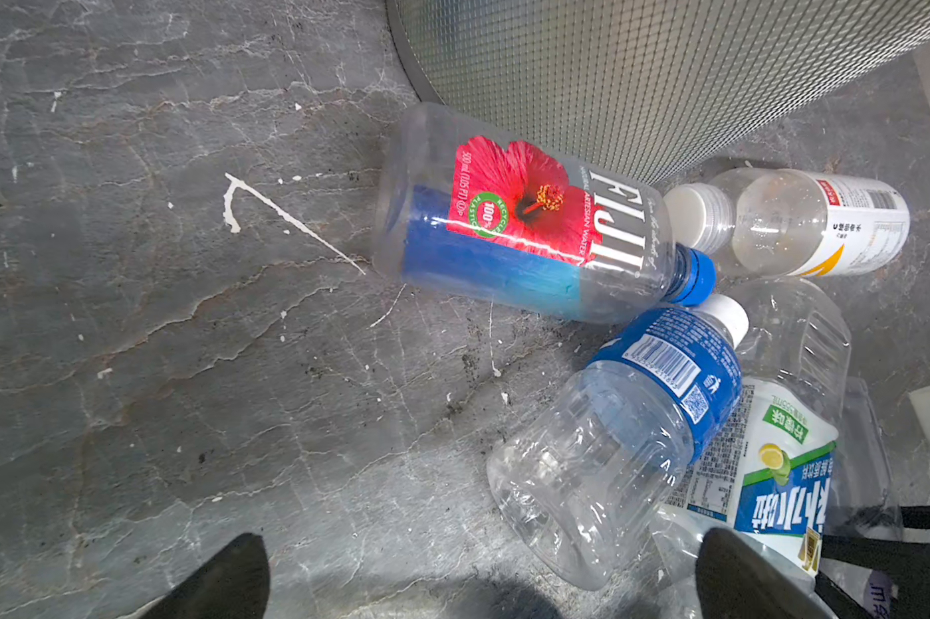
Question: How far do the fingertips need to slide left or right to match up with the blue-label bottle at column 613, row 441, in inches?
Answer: 2 inches to the right

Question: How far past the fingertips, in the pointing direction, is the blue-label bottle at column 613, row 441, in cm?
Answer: about 8 centimetres

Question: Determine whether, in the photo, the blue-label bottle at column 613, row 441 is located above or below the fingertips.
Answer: above

